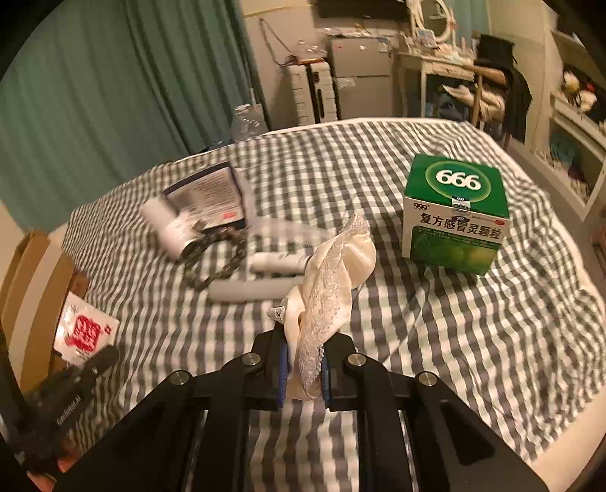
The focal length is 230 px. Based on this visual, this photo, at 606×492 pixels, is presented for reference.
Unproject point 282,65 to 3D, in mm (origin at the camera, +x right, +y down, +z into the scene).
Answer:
(-158, -1443, 1352)

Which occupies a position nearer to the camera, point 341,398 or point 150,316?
point 341,398

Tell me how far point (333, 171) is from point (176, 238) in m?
0.219

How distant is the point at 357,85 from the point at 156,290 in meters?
1.603

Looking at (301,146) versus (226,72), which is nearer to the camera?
(301,146)

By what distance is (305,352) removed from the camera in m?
0.087

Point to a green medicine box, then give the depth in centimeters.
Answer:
(455,212), 14.0 centimeters

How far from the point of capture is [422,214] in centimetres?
16.0

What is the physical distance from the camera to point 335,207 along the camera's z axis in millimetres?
269

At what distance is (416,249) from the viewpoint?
194 mm

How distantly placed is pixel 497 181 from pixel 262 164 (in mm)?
312

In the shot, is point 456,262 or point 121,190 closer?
point 456,262

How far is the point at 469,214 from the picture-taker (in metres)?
0.135

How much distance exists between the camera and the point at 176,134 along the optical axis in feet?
5.425

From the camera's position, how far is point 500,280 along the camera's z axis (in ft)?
0.574

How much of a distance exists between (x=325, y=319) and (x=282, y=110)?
1979mm

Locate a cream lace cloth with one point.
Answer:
(333, 272)

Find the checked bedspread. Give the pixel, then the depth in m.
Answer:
[436, 322], 0.169 m

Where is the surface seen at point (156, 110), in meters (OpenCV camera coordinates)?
(-1.249, -1.215, 1.409)

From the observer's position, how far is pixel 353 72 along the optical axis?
1147 mm
